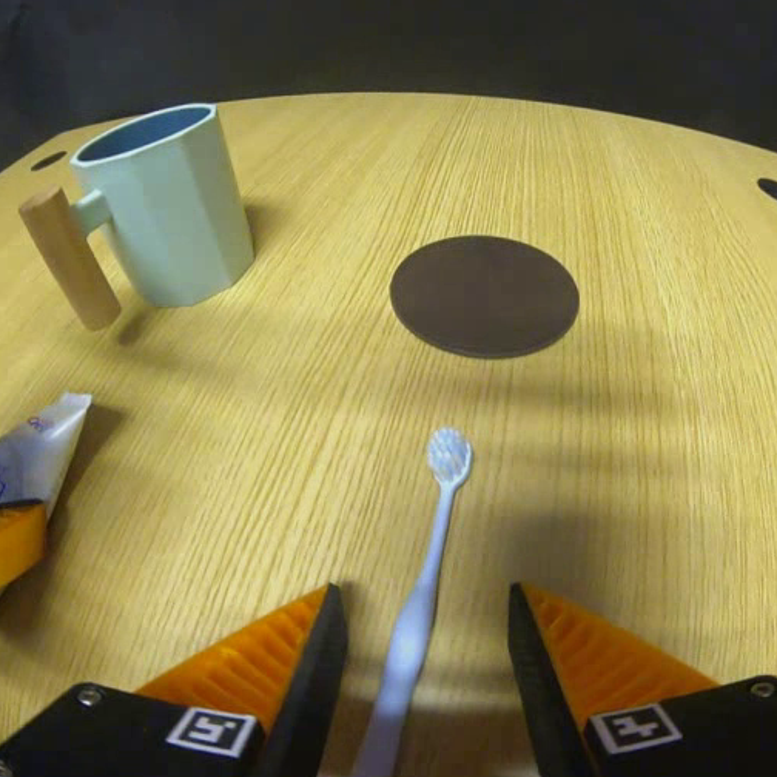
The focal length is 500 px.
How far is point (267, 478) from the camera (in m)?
0.175
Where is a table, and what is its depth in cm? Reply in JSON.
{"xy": [739, 461], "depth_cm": 16.9}
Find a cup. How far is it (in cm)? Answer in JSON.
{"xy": [165, 207], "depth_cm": 18.9}
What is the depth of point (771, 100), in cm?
32.6
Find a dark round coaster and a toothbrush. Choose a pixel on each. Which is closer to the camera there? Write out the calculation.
Dark round coaster: pixel (486, 296), depth ~ 23.5 cm
Toothbrush: pixel (415, 631), depth ~ 13.2 cm
Comparison: 13.2 < 23.5
Closer: toothbrush
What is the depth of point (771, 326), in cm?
21.8
